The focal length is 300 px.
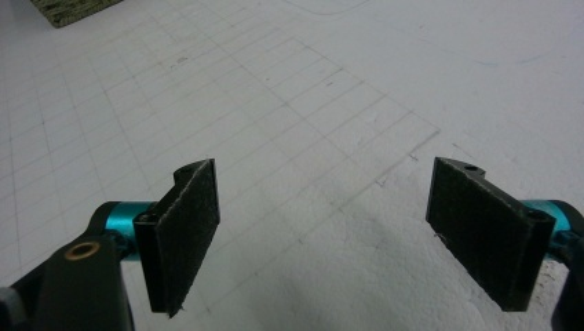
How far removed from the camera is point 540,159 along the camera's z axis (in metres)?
0.139

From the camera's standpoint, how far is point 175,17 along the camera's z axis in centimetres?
29.1

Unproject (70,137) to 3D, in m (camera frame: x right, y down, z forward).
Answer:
(-0.153, -0.019, 0.207)

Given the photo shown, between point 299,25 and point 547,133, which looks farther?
point 299,25

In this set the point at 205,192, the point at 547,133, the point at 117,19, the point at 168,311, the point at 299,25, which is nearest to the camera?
the point at 168,311

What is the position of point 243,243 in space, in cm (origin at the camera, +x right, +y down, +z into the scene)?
(-2.2, 3.6, 13.9)

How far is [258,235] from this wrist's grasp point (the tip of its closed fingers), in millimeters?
45

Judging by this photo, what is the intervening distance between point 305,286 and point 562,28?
0.228 m

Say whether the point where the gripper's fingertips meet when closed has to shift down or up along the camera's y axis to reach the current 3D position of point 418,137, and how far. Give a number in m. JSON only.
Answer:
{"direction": "up", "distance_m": 0.021}

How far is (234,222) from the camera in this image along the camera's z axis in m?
0.146

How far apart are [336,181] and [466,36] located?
0.145m

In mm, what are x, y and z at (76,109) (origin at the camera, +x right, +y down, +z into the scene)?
(-163, -42, 226)

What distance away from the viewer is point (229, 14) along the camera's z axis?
0.277 m

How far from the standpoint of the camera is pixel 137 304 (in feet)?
0.424

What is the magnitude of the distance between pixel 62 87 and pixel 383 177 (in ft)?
0.874

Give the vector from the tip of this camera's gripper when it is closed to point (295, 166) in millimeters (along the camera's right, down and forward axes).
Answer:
(-7, -6, 48)

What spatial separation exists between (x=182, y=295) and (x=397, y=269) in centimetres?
8.5

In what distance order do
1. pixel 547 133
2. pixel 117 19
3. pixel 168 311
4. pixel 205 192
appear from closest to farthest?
pixel 168 311
pixel 205 192
pixel 547 133
pixel 117 19

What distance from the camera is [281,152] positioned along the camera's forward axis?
0.550 ft

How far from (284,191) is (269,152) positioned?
0.092 feet

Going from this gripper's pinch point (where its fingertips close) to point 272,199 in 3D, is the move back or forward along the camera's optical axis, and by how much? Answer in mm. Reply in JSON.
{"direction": "forward", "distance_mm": 38}

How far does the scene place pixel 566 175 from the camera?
0.133 metres

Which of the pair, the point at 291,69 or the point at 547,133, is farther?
the point at 291,69

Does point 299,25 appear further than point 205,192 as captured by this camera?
Yes

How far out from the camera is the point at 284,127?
17.8cm

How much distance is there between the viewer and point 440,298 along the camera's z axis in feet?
0.367

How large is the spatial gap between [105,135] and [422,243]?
0.203 m
